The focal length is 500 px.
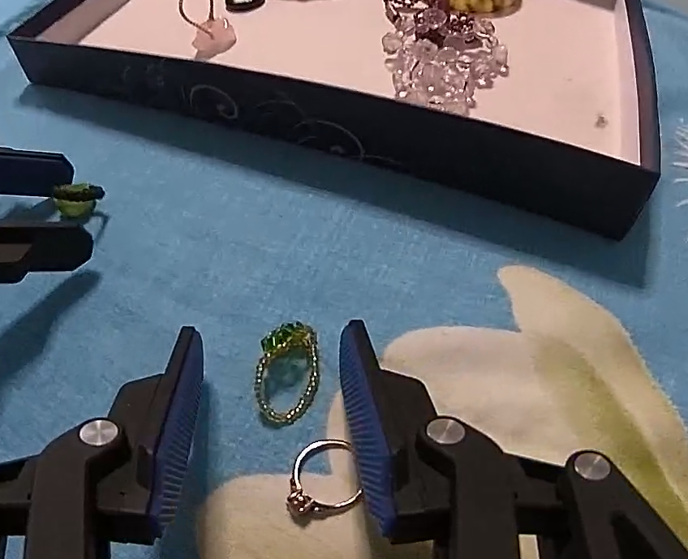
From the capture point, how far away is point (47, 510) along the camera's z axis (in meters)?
0.06

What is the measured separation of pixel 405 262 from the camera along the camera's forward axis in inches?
5.85

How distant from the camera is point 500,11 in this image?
0.732 ft

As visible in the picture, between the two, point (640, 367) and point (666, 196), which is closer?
point (640, 367)

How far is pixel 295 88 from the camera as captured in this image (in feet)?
0.50

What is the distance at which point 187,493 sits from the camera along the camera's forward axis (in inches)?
4.49

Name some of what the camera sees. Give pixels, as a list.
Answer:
- silver ring (323,479)
- green beaded ring (285,373)

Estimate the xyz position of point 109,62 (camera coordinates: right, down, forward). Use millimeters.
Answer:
(-98, -91, 180)

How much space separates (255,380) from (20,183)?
11.6cm

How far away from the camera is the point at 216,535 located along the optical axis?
0.355ft

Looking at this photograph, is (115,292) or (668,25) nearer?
(115,292)

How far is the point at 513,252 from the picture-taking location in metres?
0.15

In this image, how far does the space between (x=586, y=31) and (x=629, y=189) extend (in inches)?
5.39

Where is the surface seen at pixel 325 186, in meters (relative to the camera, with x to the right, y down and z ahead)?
(-0.006, -0.031, 0.167)

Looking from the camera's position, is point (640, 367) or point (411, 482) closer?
point (411, 482)

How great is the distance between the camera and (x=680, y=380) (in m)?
0.12

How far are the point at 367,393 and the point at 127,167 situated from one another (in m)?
0.14

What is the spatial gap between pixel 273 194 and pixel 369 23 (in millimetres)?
117
